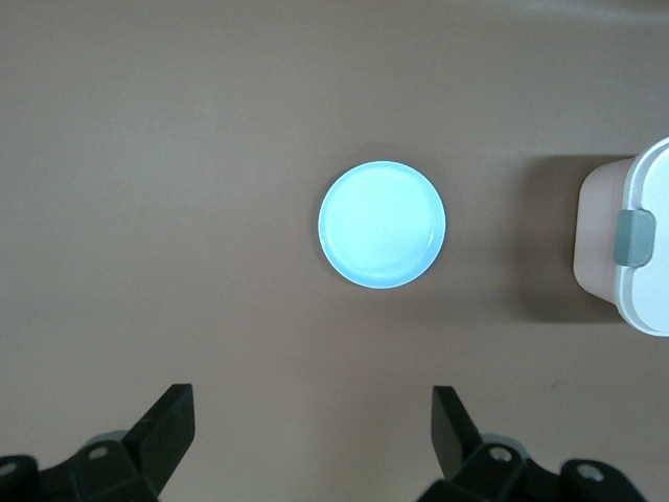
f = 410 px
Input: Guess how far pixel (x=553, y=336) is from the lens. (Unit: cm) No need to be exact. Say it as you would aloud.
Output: Sixty-four centimetres.
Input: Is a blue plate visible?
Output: Yes.
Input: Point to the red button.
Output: Not visible.
